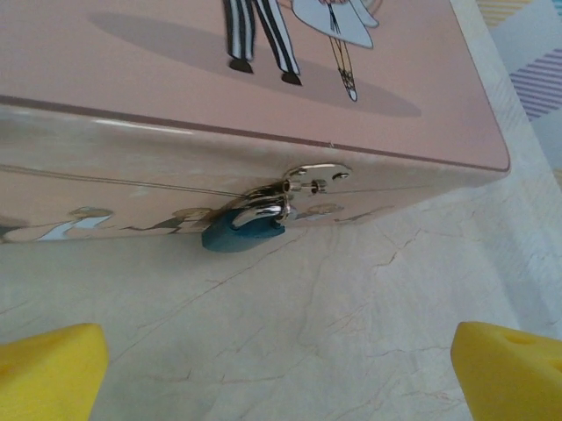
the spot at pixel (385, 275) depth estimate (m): 0.216
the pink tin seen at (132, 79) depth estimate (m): 0.061
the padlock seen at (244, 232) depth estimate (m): 0.122
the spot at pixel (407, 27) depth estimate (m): 0.138
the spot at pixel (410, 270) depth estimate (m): 0.233
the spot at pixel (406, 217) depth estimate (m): 0.249
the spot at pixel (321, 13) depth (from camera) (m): 0.104
